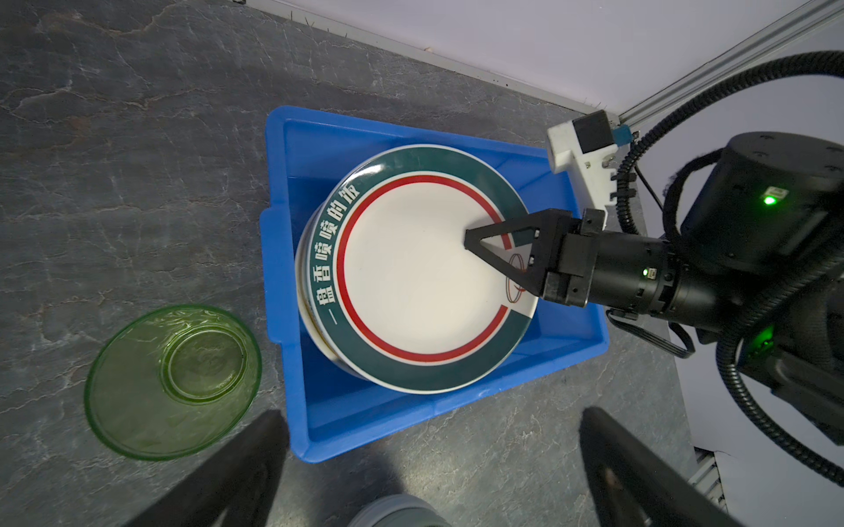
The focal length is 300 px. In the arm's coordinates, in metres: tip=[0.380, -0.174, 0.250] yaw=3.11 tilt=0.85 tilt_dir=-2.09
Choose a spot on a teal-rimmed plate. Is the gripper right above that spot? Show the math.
Teal-rimmed plate: at (420, 315)
Going straight down, the gripper lands at: (310, 373)
Gap right in the image ≈ 0.072 m
Gap up in the image ≈ 0.048 m
Image right, in the arm's axes = (cos(yaw), sin(yaw)) = (cos(3.11), sin(3.11)) = (-1.000, 0.032)
Image up, in the arm's axes = (-sin(yaw), cos(yaw)) = (-0.032, -1.000)
Move = gap right × image right + gap up × image up = 0.072 × (-1.000, 0.032) + 0.048 × (-0.032, -1.000) = (-0.074, -0.046) m
Goal = tip + move = (0.380, -0.174) + (-0.074, -0.046) = (0.306, -0.220) m
Distance to move = √((-0.074)² + (-0.046)²) = 0.087 m
Lined up (within 0.02 m)? 0.087 ≥ 0.02, so no
